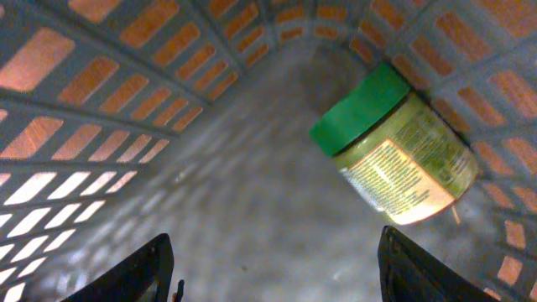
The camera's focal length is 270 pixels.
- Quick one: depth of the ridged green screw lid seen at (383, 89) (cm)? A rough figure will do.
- 15 centimetres
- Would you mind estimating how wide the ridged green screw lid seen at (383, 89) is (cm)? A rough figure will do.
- 2 centimetres
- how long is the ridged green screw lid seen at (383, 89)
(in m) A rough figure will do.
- 0.06 metres
